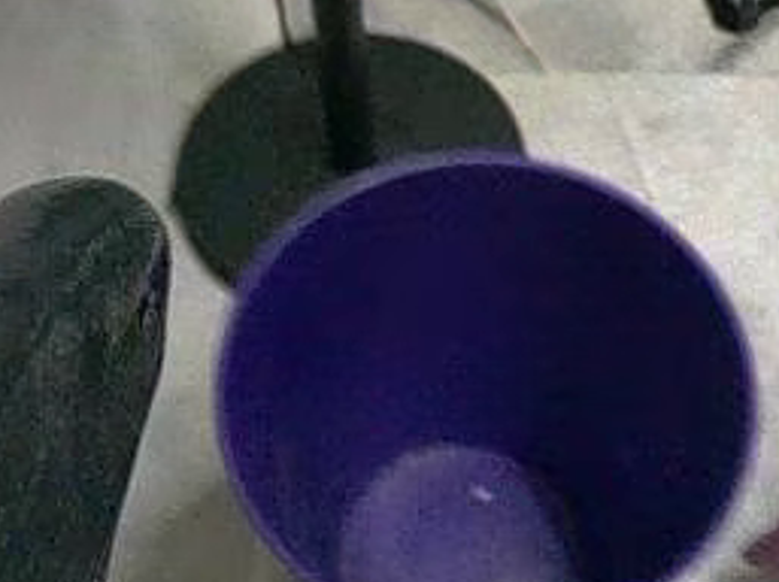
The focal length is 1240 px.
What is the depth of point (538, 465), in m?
0.848
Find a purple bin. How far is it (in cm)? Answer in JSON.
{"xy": [437, 480], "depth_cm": 85.6}
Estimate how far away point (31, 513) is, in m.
0.072
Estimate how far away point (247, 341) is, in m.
0.633
